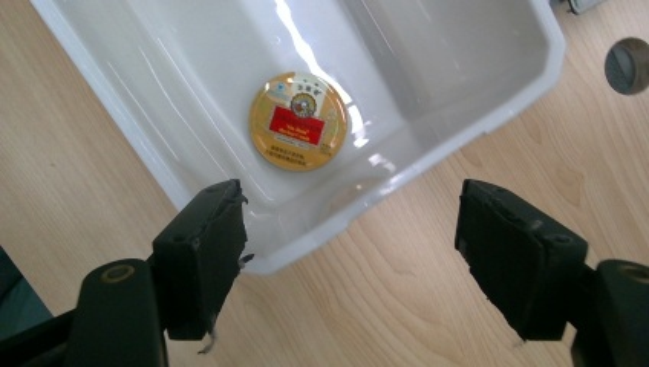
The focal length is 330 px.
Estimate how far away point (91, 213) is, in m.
0.248
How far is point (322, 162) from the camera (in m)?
0.245
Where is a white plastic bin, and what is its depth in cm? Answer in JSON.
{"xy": [490, 121], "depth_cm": 14.8}
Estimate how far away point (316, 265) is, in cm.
26.8
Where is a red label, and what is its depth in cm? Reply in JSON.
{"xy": [299, 120], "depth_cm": 24.1}
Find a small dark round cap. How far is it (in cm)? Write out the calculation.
Pixel: (628, 64)
Opposite edges: (626, 37), (626, 95)
Size in pixels = 95 - 37 = 58 px
Real size ~ 4.9 cm
Depth = focal length * real size / size in pixels = 330 * 4.9 / 58 = 27.9 cm
